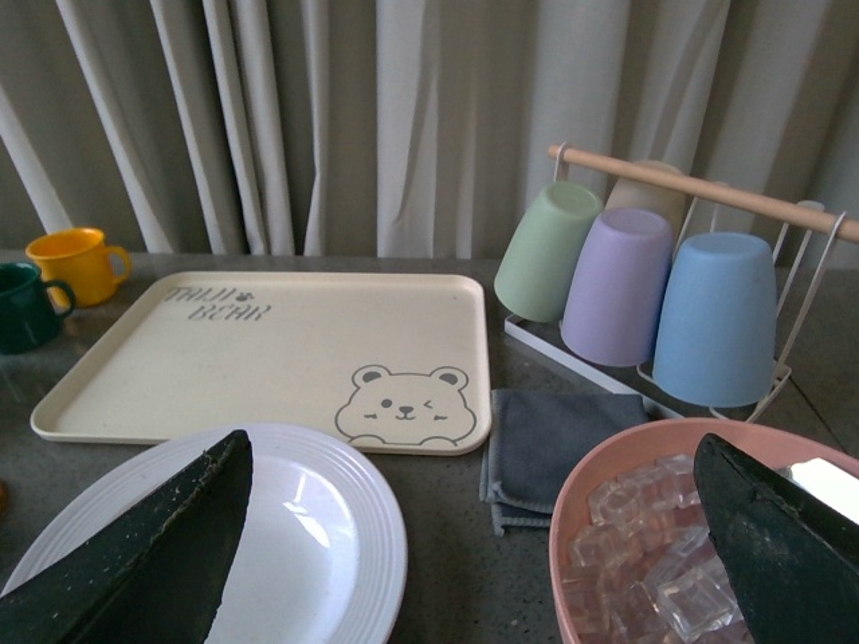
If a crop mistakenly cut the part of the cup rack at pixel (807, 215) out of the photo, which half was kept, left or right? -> left
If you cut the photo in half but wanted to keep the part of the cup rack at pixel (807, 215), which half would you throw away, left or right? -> left
